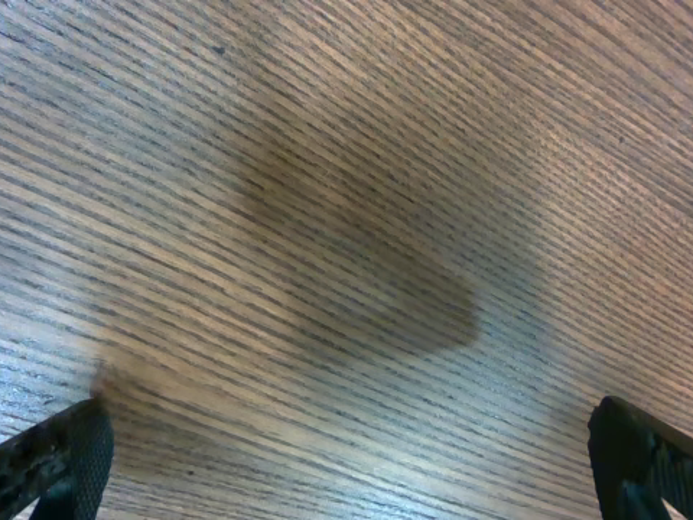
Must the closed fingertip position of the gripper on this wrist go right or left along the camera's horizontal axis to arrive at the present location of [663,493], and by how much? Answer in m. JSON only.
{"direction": "right", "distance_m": 0.052}

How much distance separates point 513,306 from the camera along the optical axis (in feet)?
0.380

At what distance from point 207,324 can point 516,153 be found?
7.9 cm

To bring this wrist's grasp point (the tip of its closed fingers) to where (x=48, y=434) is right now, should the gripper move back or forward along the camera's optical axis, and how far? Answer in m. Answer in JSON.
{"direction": "back", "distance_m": 0.020}

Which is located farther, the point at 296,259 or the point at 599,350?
the point at 599,350

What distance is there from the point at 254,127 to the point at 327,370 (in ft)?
0.184

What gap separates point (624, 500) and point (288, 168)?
0.296 ft

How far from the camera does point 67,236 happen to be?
0.091 meters

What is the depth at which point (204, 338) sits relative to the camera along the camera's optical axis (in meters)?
0.101

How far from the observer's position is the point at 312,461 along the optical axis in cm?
11.4

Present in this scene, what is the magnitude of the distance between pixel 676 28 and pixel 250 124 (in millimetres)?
101

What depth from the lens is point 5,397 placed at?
95 mm

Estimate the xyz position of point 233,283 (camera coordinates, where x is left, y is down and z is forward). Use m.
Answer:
(0.024, 0.005, 0.100)

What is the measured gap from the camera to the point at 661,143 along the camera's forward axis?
114 mm

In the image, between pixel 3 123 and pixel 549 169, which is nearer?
pixel 3 123

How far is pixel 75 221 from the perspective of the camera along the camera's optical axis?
0.297 feet

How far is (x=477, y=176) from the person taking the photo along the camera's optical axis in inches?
4.17

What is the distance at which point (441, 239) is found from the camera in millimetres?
108

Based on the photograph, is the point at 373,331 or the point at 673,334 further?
the point at 673,334

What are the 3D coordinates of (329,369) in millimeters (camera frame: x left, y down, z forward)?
(4, 25, 109)

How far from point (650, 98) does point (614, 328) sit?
0.059 metres

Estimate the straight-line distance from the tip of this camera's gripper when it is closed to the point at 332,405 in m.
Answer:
0.017

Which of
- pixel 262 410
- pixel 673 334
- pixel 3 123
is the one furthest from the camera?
pixel 673 334

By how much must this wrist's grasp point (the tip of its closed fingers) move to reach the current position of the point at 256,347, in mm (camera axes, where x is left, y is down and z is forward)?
(20, -15, 9)

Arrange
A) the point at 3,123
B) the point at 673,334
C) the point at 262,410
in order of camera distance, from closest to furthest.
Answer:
the point at 3,123 → the point at 262,410 → the point at 673,334

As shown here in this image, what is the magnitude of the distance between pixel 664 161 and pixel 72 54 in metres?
0.133

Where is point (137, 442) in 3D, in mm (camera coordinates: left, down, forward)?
(46, 41, 104)
